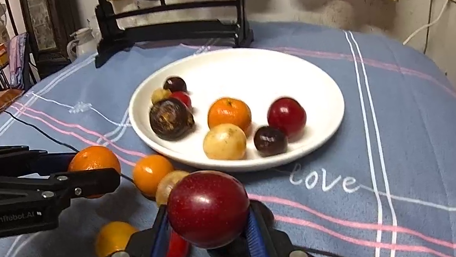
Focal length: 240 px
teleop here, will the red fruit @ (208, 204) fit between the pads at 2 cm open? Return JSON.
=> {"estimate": false}
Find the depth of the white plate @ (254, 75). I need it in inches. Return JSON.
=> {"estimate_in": 13.5}
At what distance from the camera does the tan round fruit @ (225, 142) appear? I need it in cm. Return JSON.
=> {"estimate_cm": 20.1}
